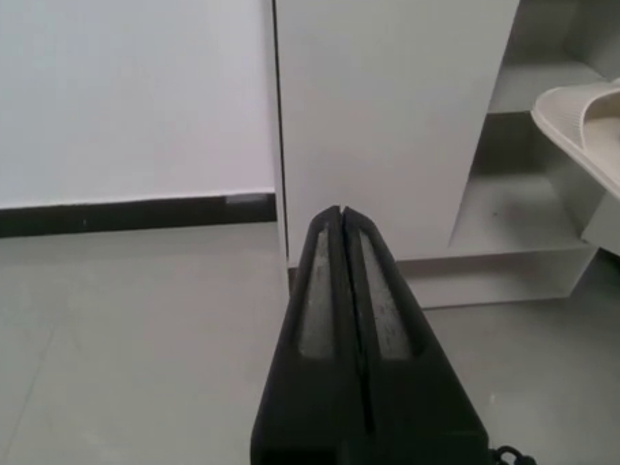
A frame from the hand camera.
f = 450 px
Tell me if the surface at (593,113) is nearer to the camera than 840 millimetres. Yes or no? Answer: Yes
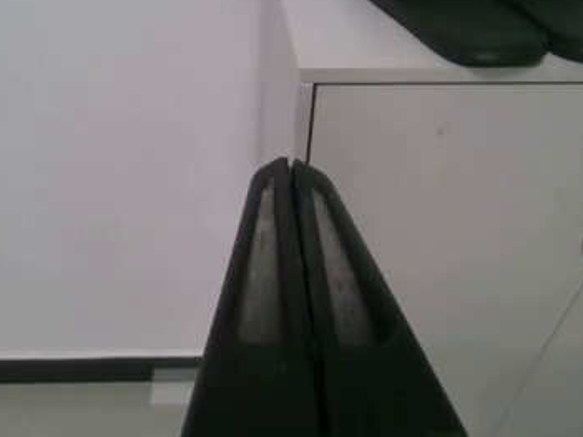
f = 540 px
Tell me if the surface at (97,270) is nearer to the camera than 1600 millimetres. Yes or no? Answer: Yes
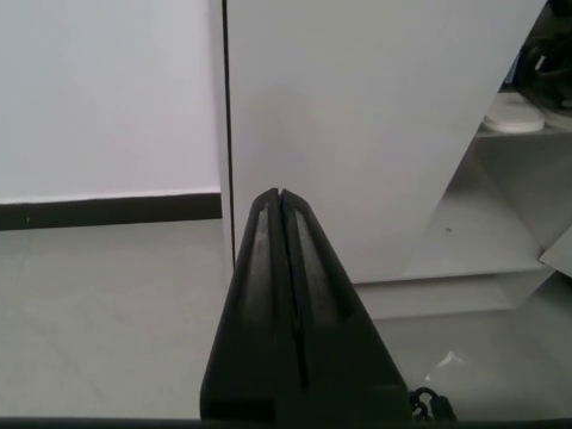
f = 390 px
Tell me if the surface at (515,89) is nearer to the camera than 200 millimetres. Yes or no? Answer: No
